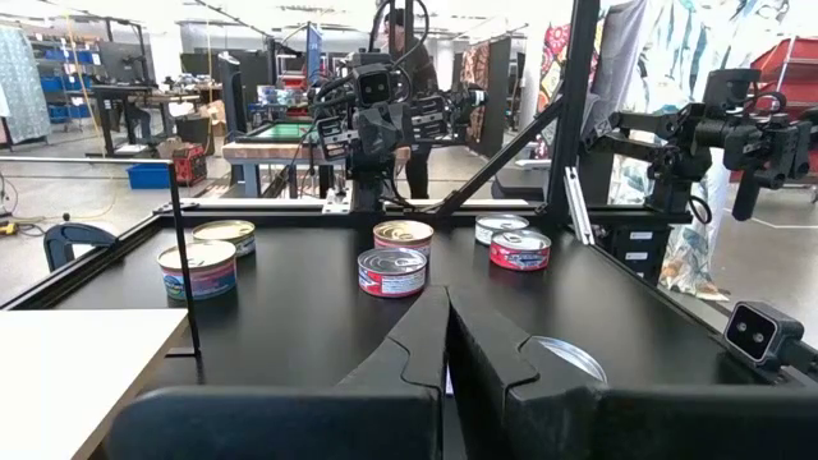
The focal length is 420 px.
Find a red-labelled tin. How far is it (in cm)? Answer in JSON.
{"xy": [520, 247], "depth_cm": 60.3}
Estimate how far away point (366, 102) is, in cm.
55.2
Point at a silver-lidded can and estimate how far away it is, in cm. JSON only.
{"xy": [390, 266], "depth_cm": 53.2}
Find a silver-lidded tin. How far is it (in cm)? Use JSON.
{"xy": [234, 231], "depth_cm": 60.7}
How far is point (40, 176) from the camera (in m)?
3.798
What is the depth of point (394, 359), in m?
0.066
